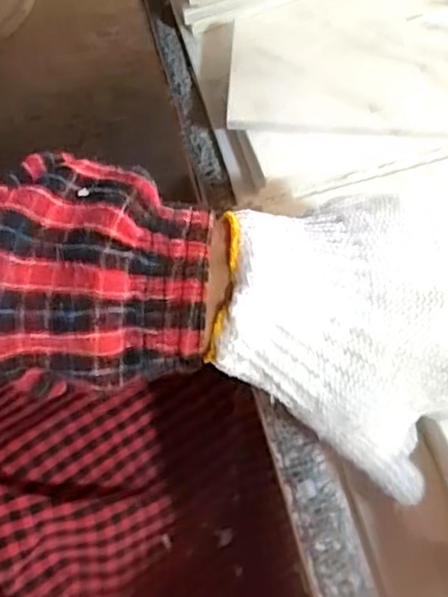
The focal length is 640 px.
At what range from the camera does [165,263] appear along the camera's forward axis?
225 millimetres

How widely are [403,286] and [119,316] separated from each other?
0.098 metres

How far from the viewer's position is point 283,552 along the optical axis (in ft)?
1.932

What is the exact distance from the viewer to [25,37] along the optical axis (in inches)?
52.90

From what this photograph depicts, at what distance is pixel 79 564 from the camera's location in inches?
17.35

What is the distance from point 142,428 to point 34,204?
0.958 feet

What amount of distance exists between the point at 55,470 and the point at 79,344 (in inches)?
9.88

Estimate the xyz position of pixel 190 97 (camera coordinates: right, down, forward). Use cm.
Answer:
(-2.1, -12.5, 38.0)

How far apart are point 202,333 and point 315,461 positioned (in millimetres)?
129

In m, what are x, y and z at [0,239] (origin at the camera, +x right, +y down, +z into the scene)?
(-0.074, -0.021, 0.216)

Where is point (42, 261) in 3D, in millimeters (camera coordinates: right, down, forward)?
(-61, -14, 220)

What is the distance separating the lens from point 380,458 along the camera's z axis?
0.254 metres

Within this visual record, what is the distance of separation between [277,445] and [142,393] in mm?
177

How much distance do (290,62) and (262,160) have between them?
0.058 m

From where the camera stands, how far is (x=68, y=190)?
230 millimetres

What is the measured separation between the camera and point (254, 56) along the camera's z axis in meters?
0.346

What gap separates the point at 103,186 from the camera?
23.2cm

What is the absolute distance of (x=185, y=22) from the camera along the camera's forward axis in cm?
37.7
